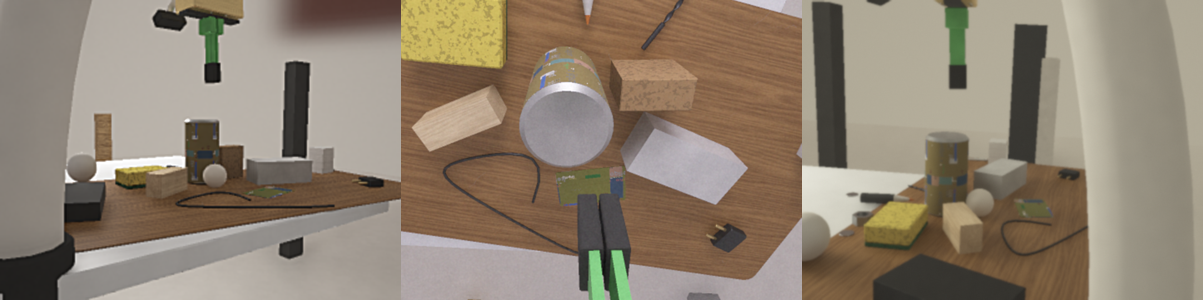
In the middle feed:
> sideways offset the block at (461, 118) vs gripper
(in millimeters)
Left 119 mm
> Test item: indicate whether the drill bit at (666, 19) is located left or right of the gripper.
Right
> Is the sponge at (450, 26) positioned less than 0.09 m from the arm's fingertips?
No
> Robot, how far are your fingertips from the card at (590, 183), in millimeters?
Approx. 227 mm
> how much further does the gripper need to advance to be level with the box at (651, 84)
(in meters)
Approx. 0.125 m
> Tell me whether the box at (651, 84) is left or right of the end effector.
Right
